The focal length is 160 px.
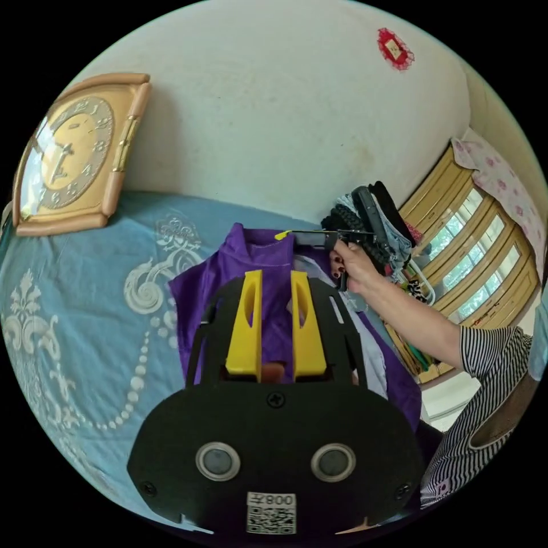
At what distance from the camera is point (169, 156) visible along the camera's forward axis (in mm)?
354

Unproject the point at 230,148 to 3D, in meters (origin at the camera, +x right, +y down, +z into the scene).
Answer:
(-0.161, -0.459, 0.438)

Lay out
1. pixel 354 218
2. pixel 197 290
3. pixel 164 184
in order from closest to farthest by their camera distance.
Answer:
1. pixel 197 290
2. pixel 164 184
3. pixel 354 218

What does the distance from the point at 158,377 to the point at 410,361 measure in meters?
0.951

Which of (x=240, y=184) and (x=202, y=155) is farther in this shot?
(x=240, y=184)

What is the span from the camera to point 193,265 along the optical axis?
34.3cm

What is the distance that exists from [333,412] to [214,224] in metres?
0.530

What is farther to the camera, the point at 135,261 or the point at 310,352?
the point at 135,261

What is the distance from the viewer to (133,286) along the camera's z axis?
23.6 centimetres

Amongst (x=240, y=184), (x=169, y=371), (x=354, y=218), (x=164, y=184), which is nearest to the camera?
(x=169, y=371)

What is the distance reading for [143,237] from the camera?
303 mm

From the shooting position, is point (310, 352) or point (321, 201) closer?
point (310, 352)

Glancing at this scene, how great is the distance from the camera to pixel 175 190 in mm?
457

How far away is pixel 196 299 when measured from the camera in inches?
11.44

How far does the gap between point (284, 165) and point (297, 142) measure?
117 mm

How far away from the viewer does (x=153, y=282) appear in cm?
26.7

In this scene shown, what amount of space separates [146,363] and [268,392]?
260mm

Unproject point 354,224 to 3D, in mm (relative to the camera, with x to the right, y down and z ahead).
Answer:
(442, -309, 811)

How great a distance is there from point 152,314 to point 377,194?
106.0 cm

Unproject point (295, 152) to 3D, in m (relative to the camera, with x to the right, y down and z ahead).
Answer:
(0.081, -0.540, 0.555)

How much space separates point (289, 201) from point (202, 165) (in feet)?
1.530

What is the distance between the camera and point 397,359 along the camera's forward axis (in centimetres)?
50.8

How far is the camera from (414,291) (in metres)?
0.598
